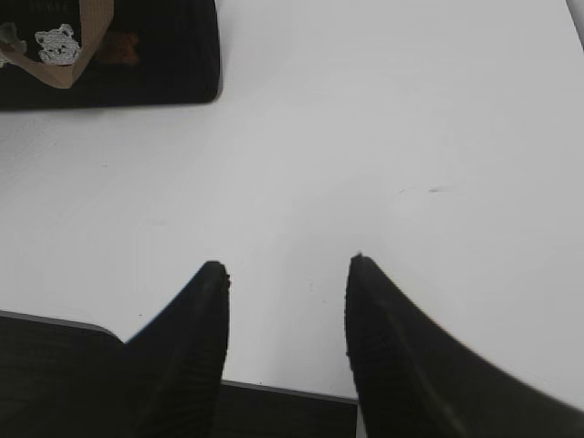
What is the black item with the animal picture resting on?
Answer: A white surface
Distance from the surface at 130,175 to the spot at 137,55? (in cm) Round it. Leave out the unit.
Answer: 10
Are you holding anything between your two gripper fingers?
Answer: No, there is nothing between the gripper fingers.
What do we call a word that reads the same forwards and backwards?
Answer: A word that reads the same in both directions is called a palindrome.
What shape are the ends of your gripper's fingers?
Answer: Narrow and tapered
